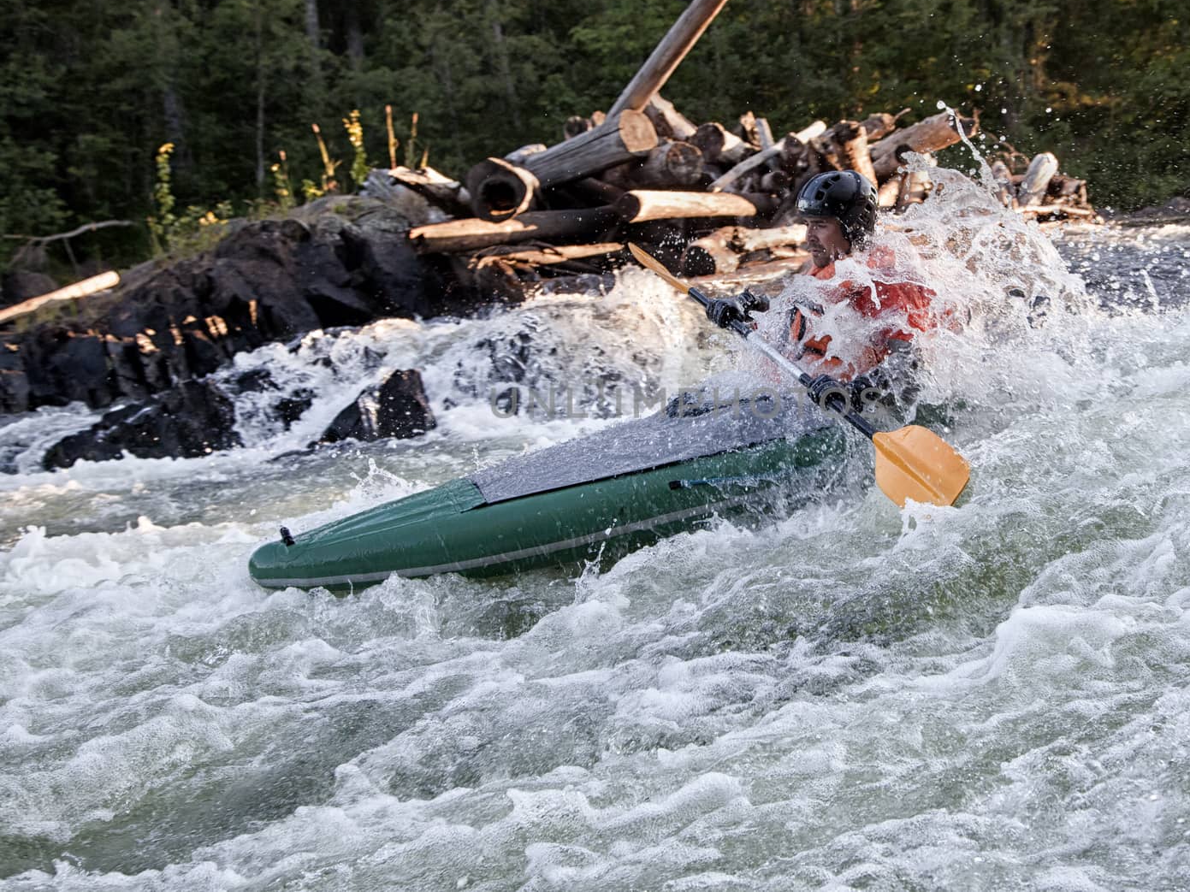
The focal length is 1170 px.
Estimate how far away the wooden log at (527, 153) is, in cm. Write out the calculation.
Edges: (508, 161), (544, 144)
Physical size ≈ 33.4 cm
Size in the image = sqrt((544 - 508)^2 + (161 - 144)^2) = 40 px
Depth = focal length * physical size / size in the image = 1170 * 33.4 / 40 = 977.0 cm
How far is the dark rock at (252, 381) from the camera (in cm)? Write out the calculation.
Edges: (232, 391), (277, 386)
Physical size ≈ 28.1 cm
Size in the image = sqrt((277 - 232)^2 + (391 - 386)^2) = 45 px
Depth = focal length * physical size / size in the image = 1170 * 28.1 / 45 = 730.6 cm
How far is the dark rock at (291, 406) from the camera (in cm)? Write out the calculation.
Edges: (275, 418), (314, 394)
Physical size ≈ 28.2 cm
Size in the image = sqrt((314 - 275)^2 + (418 - 394)^2) = 46 px
Depth = focal length * physical size / size in the image = 1170 * 28.2 / 46 = 717.3 cm
